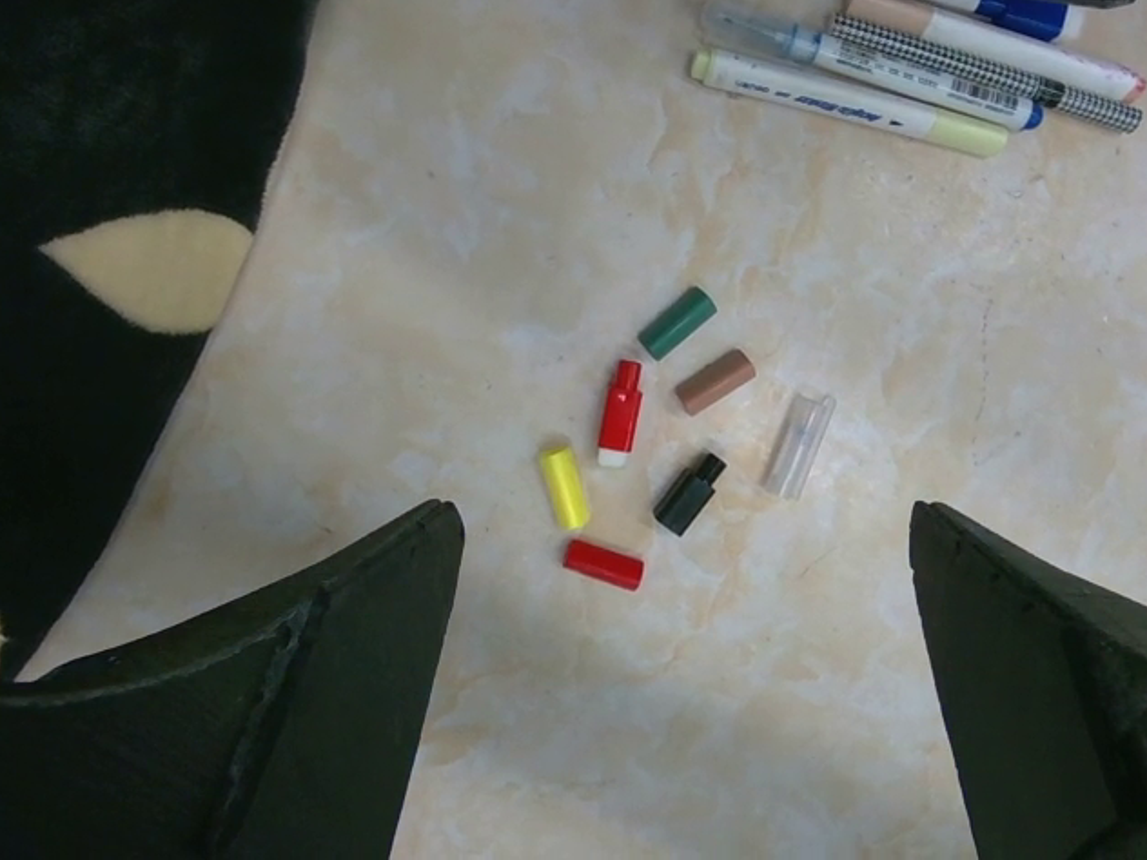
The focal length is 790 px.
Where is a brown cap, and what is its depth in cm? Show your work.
Location: (725, 374)
Edges: (682, 402), (748, 360)
Size in the image = sqrt((748 - 682)^2 + (402 - 360)^2) = 78 px
Physical size ≈ 3.0 cm
Distance from the camera = focal length * physical size / size in the image = 790 * 3.0 / 78 = 30.4 cm
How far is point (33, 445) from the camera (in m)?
0.224
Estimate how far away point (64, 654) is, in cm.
29.0
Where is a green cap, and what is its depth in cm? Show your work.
Location: (694, 307)
Edges: (647, 349), (707, 296)
Size in the image = sqrt((707 - 647)^2 + (349 - 296)^2) = 80 px
Physical size ≈ 3.0 cm
Distance from the camera = focal length * physical size / size in the image = 790 * 3.0 / 80 = 29.6 cm
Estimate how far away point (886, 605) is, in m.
0.330
